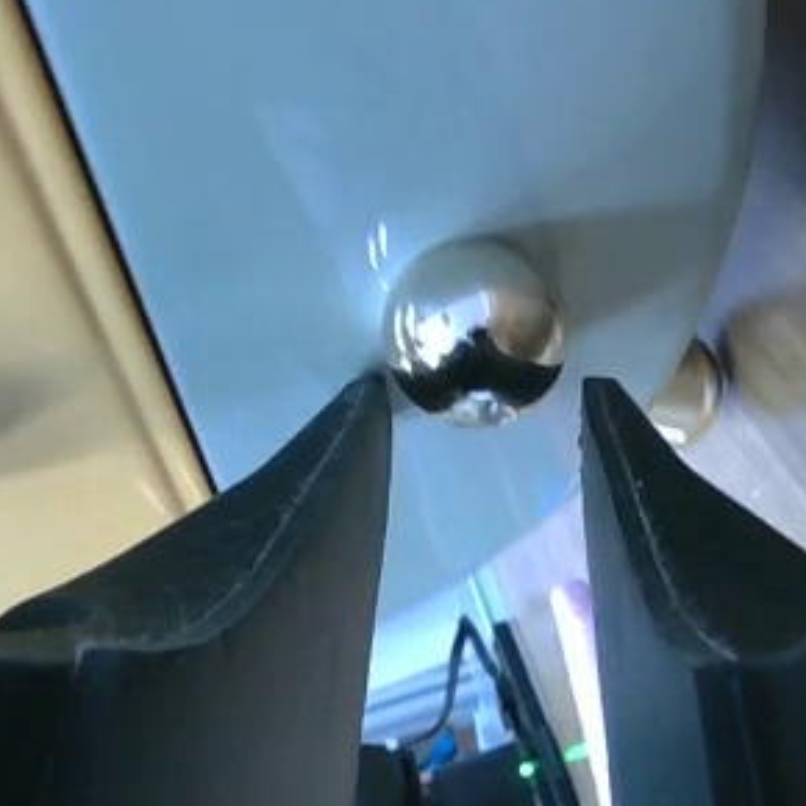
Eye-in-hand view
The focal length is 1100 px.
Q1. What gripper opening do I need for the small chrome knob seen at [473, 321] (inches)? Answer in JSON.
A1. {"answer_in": 0.9}

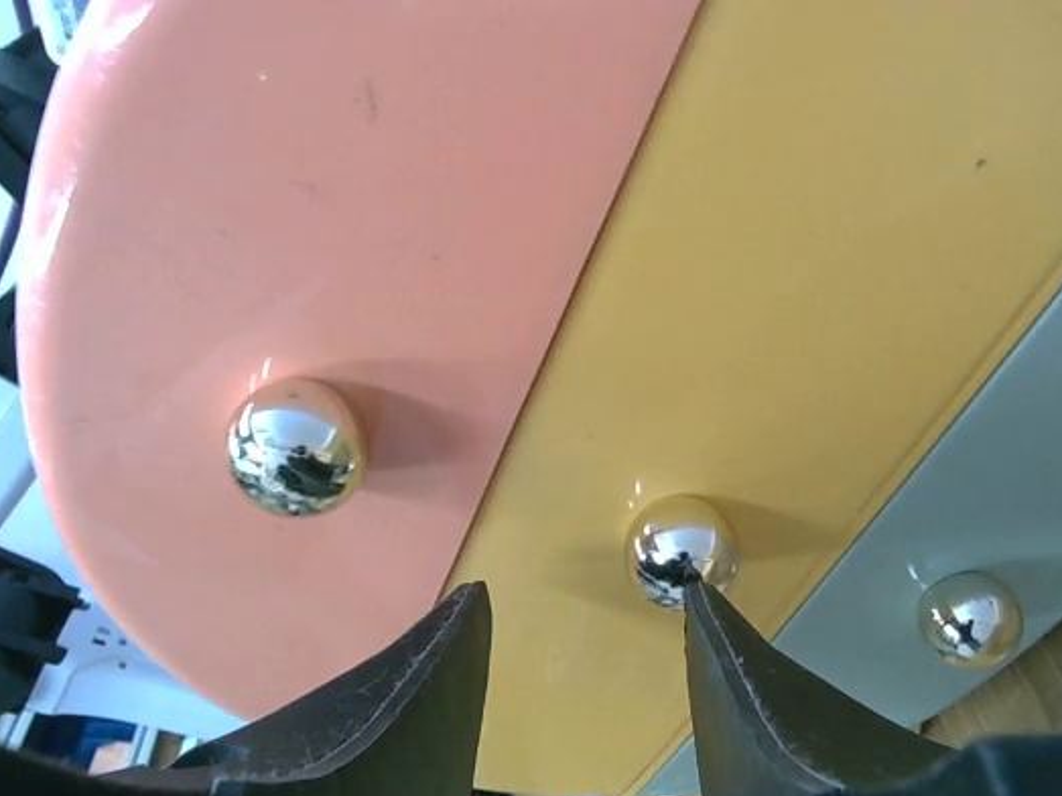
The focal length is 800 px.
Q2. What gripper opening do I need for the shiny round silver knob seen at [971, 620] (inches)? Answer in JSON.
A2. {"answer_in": 0.9}

